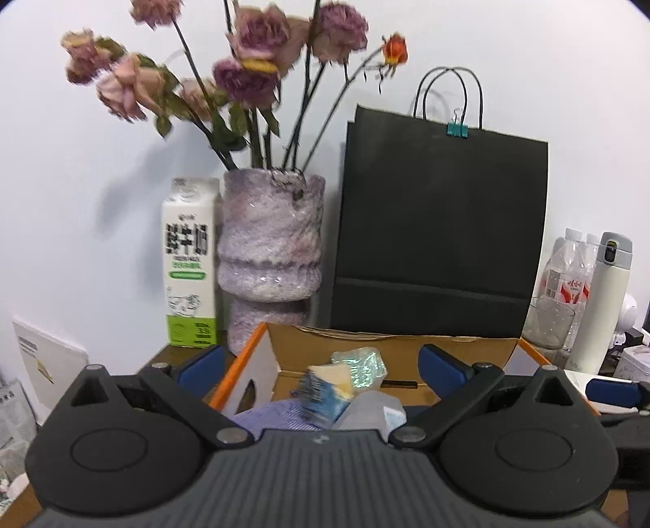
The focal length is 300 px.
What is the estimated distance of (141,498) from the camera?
0.03 m

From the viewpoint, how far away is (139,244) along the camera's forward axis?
0.48 metres

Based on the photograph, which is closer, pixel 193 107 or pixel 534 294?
pixel 193 107

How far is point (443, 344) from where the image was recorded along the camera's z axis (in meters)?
0.34

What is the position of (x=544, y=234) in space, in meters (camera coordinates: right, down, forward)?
(0.381, -0.064, 0.418)

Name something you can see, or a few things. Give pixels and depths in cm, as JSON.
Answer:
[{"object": "open cardboard box", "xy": [406, 344], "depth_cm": 33.9}, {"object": "shiny iridescent packet", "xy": [360, 365], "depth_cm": 29.8}]

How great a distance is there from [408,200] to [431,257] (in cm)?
7.1

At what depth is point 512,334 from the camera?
333 mm

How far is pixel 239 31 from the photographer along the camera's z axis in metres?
0.19

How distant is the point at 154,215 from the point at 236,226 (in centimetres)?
24.3

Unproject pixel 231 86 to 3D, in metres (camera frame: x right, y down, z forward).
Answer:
(-0.080, -0.163, 0.223)

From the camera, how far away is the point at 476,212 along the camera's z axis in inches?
12.57

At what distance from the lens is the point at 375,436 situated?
0.194 ft

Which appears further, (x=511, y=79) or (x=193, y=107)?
(x=511, y=79)

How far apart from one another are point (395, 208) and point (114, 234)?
0.50 metres

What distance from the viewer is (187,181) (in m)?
0.37

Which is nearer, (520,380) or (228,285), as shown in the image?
(520,380)

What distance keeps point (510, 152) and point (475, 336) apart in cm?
23.3
